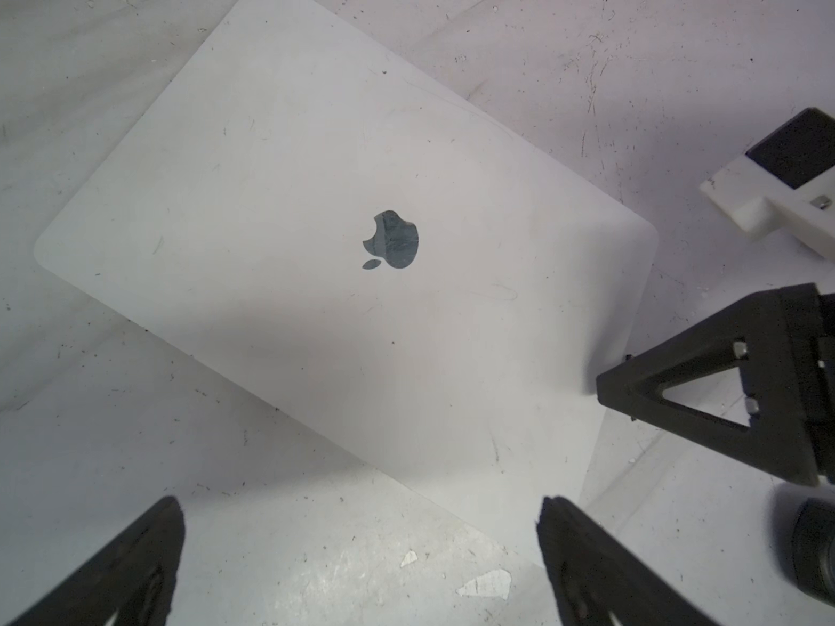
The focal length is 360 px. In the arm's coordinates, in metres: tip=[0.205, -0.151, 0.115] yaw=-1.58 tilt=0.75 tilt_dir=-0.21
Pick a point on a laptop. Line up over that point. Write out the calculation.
Laptop: at (313, 220)
Going straight down, the gripper lands at: (334, 468)
Error right in the image ≈ -0.015 m
Error up in the image ≈ 0.123 m
Image right, in the arm's axes = (cos(yaw), sin(yaw)) = (cos(-1.58), sin(-1.58)) = (-0.009, -1.000)
Image up, in the arm's axes = (-sin(yaw), cos(yaw)) = (1.000, -0.009)
Move = error right · image right + error up · image up = -0.015 · (-0.009, -1.000) + 0.123 · (1.000, -0.009) = (0.123, 0.014) m
New position = tip + move = (0.205, -0.151) + (0.123, 0.014) = (0.328, -0.137) m
Distance to move = √(0.123² + 0.014²) = 0.124 m
Lined up before the move (within 0.02 m)? 0.124 ≥ 0.02, so no
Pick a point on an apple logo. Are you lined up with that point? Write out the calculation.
Apple logo: at (392, 245)
Going straight down, the gripper lands at: (334, 468)
Error right in the image ≈ 0.029 m
Error up in the image ≈ 0.112 m
Image right, in the arm's axes = (cos(yaw), sin(yaw)) = (cos(-1.58), sin(-1.58)) = (-0.009, -1.000)
Image up, in the arm's axes = (-sin(yaw), cos(yaw)) = (1.000, -0.009)
Move = error right · image right + error up · image up = 0.029 · (-0.009, -1.000) + 0.112 · (1.000, -0.009) = (0.112, -0.030) m
New position = tip + move = (0.205, -0.151) + (0.112, -0.030) = (0.317, -0.181) m
Distance to move = √(0.112² + (-0.030)²) = 0.116 m
Lined up (within 0.02 m)? 0.116 ≥ 0.02, so no
